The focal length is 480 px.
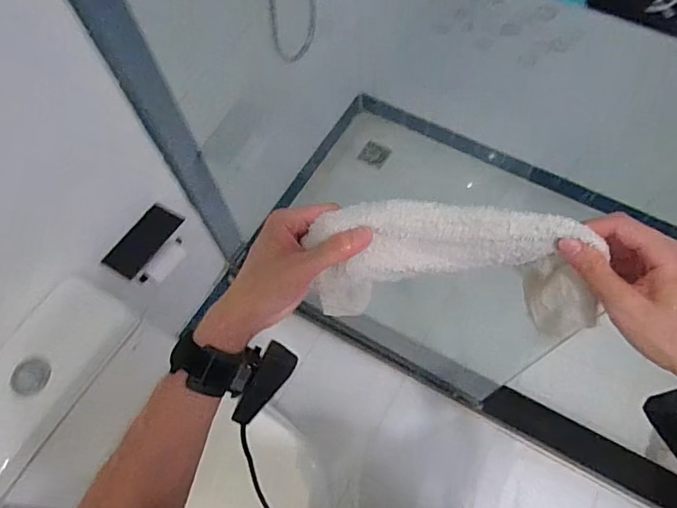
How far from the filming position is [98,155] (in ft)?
2.74

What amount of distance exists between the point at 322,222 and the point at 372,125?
1.42 m

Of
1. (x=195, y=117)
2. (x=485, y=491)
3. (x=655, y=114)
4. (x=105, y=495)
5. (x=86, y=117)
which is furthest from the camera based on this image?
(x=655, y=114)

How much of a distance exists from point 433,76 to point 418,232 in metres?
1.41

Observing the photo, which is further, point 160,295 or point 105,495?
point 160,295

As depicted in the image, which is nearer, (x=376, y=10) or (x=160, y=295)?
(x=160, y=295)

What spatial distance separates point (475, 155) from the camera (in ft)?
5.48

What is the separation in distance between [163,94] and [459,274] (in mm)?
892

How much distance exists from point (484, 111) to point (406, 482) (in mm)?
1160

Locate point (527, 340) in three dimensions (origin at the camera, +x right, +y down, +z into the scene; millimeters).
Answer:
(519, 236, 1325)

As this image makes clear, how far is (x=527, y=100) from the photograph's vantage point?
1523 millimetres

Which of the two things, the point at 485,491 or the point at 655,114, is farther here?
the point at 655,114

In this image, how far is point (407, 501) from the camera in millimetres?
1285

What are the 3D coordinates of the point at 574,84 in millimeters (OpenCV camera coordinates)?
(723, -516, 1478)

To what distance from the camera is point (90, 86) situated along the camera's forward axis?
0.76 meters

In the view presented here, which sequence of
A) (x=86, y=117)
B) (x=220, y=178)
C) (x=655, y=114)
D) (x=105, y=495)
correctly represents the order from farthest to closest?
1. (x=655, y=114)
2. (x=220, y=178)
3. (x=86, y=117)
4. (x=105, y=495)

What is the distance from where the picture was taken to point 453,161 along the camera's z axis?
5.341ft

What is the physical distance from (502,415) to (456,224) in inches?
45.32

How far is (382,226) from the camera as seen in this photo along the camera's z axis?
0.36 meters

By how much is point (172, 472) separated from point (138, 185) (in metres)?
0.72

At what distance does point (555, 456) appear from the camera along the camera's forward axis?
1.29m

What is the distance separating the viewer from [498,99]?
5.119 feet

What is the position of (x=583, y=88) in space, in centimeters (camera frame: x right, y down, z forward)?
(74.6, -50.4, 147.2)
